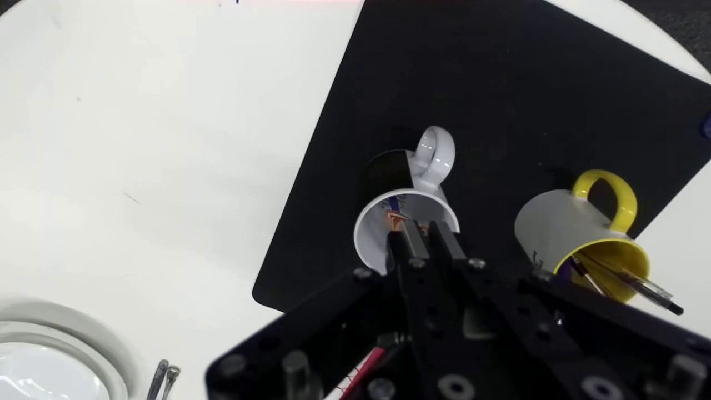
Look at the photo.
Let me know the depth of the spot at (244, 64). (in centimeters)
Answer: 37.3
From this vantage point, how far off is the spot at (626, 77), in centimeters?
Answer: 35.8
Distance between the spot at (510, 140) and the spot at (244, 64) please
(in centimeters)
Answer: 26.4
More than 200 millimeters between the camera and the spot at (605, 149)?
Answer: Yep.
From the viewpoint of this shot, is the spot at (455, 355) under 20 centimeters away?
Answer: Yep.
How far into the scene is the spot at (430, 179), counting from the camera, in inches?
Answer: 12.7
